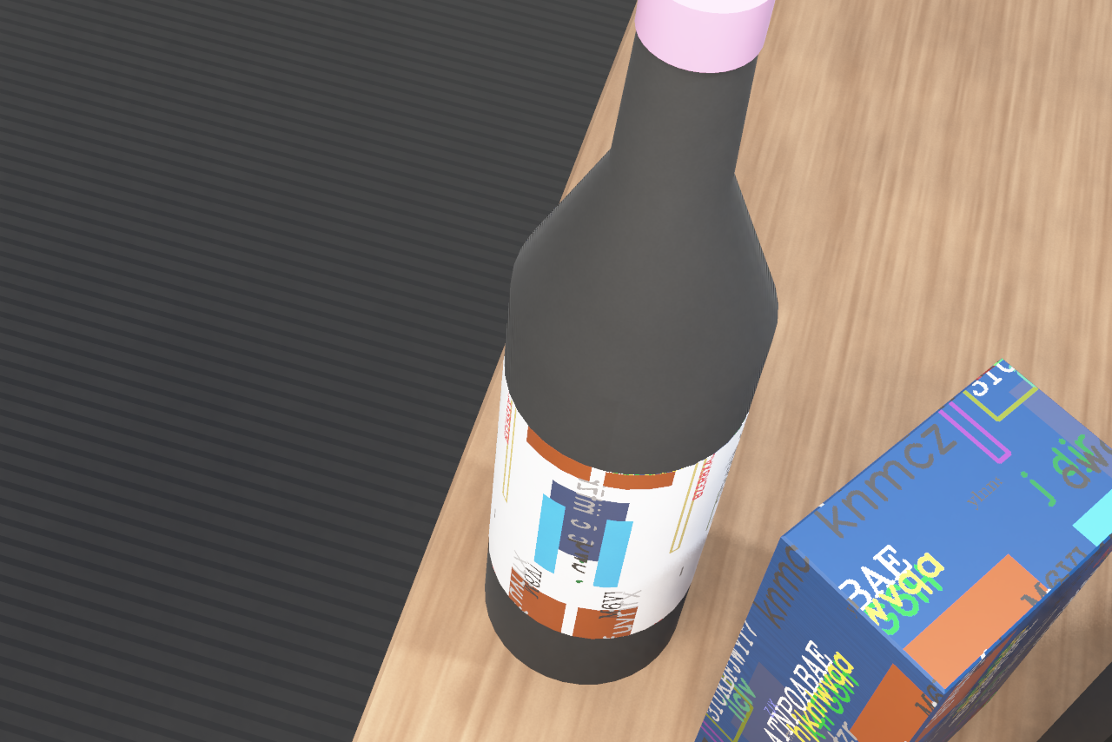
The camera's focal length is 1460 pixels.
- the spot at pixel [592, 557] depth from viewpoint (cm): 46.1
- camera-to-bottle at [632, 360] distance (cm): 38.3
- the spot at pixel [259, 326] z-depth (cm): 152.8
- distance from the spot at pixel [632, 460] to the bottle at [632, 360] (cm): 4.1
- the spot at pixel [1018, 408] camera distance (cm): 43.5
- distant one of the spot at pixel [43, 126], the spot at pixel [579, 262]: spot at pixel [43, 126]
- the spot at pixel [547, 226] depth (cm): 39.8
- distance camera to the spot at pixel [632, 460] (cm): 41.3
